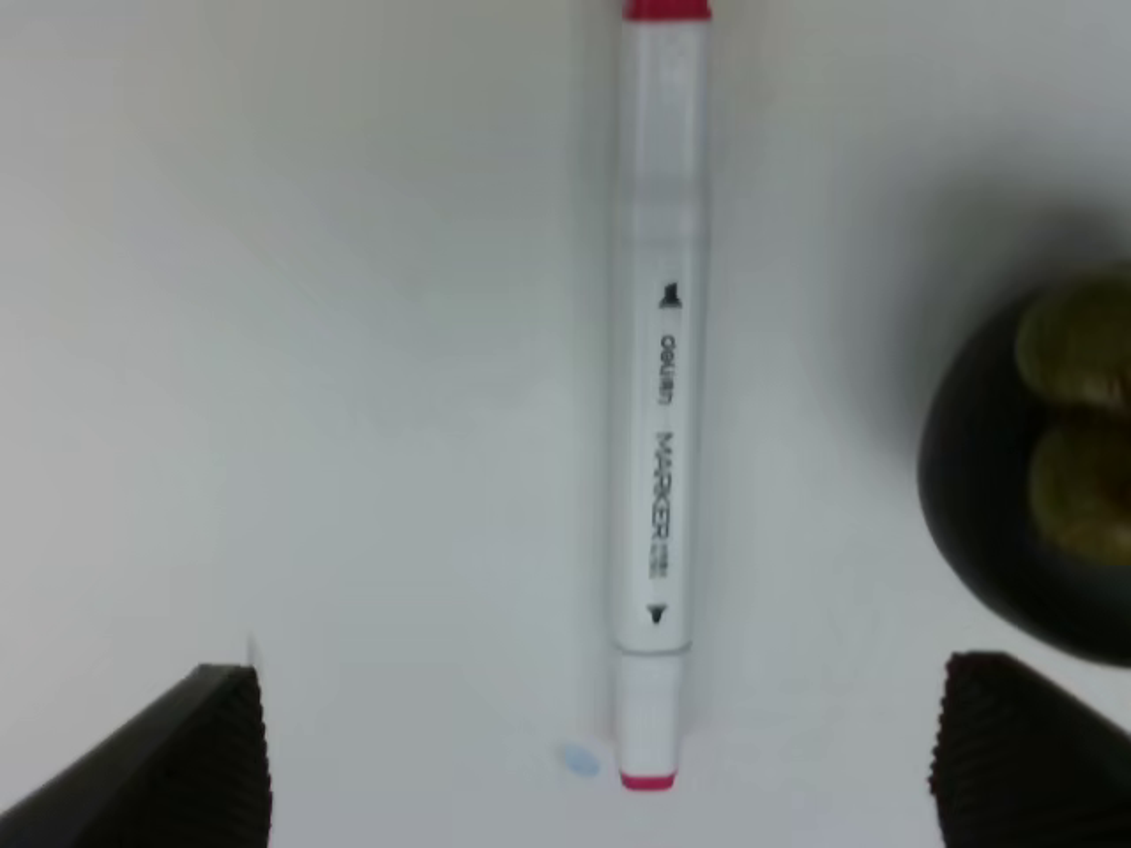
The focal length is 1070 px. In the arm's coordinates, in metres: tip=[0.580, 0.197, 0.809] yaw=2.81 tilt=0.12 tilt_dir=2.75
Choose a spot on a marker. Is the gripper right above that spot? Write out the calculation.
Marker: at (656, 407)
Spot straight below the gripper: (543, 438)
Gap right in the picture ≈ 0.018 m
Gap up in the picture ≈ 0.010 m
Picture right, in the arm's axes = (cos(yaw), sin(yaw)) = (cos(2.81), sin(2.81)) = (-0.946, 0.326)
Picture up, in the arm's axes = (-sin(yaw), cos(yaw)) = (-0.326, -0.946)
Move = gap right × picture right + gap up × picture up = 0.018 × (-0.946, 0.326) + 0.010 × (-0.326, -0.946) = (-0.020, -0.004) m
Goal = tip + move = (0.580, 0.197) + (-0.020, -0.004) = (0.560, 0.193) m
Distance to move = √((-0.020)² + (-0.004)²) = 0.02040 m
Lined up (within 0.02 m)? 0.02040 ≥ 0.02, so no
